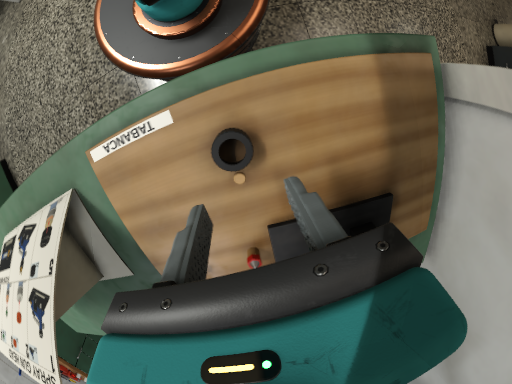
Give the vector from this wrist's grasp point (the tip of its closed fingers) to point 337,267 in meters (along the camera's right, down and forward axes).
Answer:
(0.030, 0.014, -0.097)

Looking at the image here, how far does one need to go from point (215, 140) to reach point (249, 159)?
0.135ft

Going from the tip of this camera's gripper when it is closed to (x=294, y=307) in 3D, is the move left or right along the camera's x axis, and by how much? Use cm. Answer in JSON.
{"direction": "right", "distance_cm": 1.7}

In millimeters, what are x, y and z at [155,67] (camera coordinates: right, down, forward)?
(-294, -364, 499)

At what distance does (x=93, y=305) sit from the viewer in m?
0.387

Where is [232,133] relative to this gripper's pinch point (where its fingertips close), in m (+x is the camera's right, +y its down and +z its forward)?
(-0.017, -0.067, 0.058)

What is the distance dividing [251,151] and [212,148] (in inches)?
1.62

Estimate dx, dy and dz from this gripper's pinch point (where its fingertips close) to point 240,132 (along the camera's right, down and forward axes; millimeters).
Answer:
(-9, -69, 60)

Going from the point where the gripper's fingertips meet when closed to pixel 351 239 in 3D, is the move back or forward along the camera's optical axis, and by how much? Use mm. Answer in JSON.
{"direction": "back", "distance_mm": 90}

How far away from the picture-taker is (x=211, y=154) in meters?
0.241

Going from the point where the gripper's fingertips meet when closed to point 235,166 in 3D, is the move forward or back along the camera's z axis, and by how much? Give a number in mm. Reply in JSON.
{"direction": "forward", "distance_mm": 74}

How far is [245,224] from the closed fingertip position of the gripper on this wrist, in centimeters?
14.1

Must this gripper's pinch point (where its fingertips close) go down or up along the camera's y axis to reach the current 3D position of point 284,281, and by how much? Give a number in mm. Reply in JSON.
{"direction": "down", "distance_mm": 18}

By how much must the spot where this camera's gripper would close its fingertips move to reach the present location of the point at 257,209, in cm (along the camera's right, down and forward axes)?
(0.9, 1.5, 12.7)

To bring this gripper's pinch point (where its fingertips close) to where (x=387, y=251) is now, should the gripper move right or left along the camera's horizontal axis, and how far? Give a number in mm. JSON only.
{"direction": "right", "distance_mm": 46}

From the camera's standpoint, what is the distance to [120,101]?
0.893 m

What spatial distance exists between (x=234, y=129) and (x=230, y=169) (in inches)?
1.70

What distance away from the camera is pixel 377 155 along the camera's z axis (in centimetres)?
25.9

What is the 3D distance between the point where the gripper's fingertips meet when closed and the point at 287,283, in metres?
0.100

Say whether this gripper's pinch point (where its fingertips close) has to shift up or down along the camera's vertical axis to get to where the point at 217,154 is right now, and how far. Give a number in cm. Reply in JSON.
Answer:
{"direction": "up", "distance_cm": 4.7}
